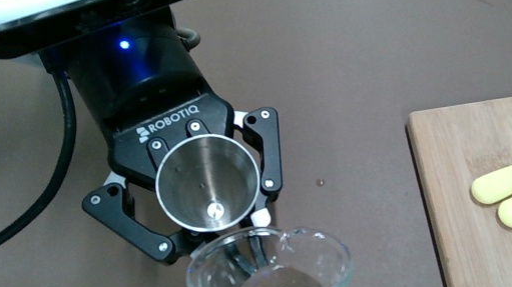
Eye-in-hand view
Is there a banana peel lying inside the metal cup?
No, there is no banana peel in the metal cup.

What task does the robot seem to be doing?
Pouring from a cup into a glass container

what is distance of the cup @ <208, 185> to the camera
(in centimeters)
18.5 cm

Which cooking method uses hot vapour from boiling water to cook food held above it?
Steaming

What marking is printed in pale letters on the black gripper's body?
The word ROBOTIQ

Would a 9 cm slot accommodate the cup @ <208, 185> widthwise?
yes

